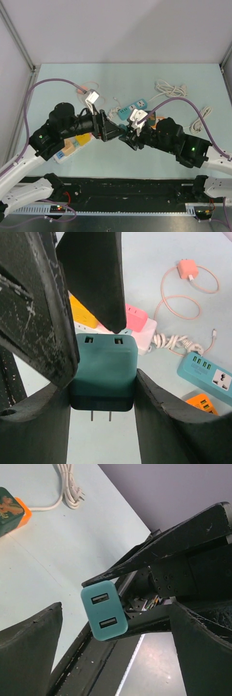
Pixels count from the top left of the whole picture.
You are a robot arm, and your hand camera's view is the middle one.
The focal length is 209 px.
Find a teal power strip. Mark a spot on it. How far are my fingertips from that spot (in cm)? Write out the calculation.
Where the fingertips would meet: pixel (102, 372), depth ≈ 14.9 cm
Teal power strip: pixel (220, 381), depth ≈ 40.4 cm
Ahead = object depth − fingertip depth = 40.4 − 14.9 = 25.5 cm
Right of the fingertips ≈ 22.9 cm
Down from the fingertips ≈ 4.6 cm
Distance = √(ahead² + right² + down²) = √(25.5² + 22.9² + 4.6²) = 34.6 cm
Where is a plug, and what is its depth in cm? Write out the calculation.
Location: (104, 370)
Edge pixels: (101, 410), (104, 334)
Span in pixels = √((104 − 101)² + (410 − 334)²) = 76 px
True span ≈ 4.7 cm
Distance = focal length × true span ÷ span in pixels = 209 × 4.7 ÷ 76 = 12.9 cm
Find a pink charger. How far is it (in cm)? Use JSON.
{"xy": [186, 268], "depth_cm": 53.4}
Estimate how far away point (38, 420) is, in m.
0.07
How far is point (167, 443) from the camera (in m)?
0.07
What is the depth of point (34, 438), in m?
0.06
